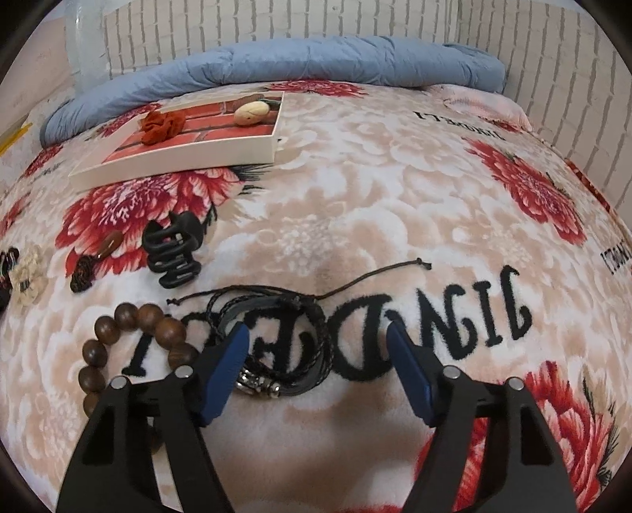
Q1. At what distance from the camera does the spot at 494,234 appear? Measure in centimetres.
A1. It's 18.6 centimetres away.

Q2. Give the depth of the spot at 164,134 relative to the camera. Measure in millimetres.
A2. It's 289 millimetres away.

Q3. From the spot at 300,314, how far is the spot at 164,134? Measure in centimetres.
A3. 35.4 centimetres

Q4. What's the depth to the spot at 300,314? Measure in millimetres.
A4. Its depth is about 139 millimetres.

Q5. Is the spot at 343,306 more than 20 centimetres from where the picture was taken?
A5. Nope

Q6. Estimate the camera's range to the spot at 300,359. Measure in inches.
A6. Approximately 4.8 inches.

